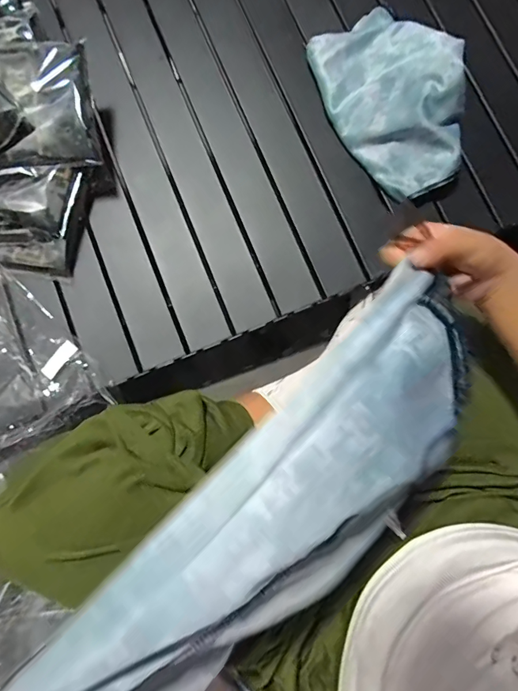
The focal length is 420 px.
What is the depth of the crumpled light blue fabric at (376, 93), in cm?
50.1
